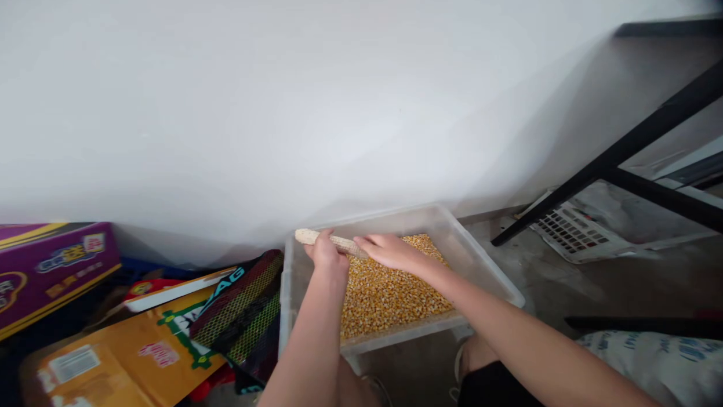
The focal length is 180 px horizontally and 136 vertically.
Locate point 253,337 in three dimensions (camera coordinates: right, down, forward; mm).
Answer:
(-241, 399, 432)

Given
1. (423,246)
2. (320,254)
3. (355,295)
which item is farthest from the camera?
(423,246)

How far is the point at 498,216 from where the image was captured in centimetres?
80.6

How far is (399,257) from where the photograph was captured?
28.8 cm

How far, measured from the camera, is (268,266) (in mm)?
551

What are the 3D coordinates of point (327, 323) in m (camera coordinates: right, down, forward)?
(-0.044, 0.211, 0.246)

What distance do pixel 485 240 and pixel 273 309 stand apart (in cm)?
83.3

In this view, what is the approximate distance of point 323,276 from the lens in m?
0.29

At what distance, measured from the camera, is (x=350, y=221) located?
1.806ft

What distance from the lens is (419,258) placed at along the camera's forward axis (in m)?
0.28

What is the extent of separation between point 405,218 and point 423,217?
0.07m

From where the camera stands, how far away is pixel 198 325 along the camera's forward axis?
423 mm

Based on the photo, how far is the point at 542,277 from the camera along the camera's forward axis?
0.64 meters

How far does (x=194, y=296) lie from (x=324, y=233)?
408mm

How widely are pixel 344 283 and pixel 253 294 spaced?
13.53 inches

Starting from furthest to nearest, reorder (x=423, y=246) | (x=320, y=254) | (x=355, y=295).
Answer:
(x=423, y=246) > (x=355, y=295) > (x=320, y=254)

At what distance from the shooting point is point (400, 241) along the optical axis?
1.048 ft

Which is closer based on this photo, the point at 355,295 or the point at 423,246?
the point at 355,295

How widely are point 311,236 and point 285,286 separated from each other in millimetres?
210

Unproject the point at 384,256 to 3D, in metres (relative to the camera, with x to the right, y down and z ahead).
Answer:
(0.039, 0.117, 0.301)

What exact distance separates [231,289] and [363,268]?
1.184 ft
